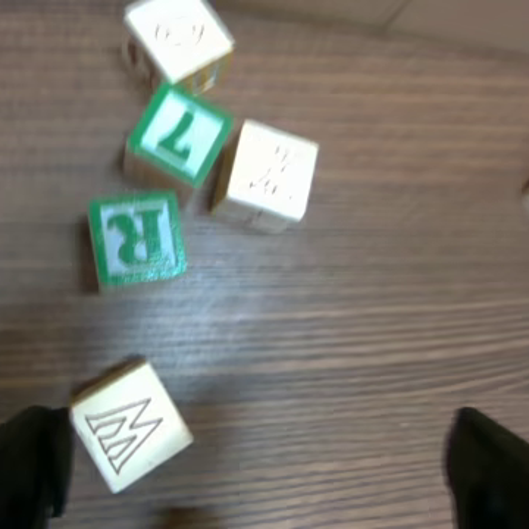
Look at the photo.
Seen from the camera, the pale wooden cube at (130, 425) lies at a depth of 6.1 inches.
A grasp on the pale wooden cube at (130, 425) requires a jaw opening of about 1.2 inches.
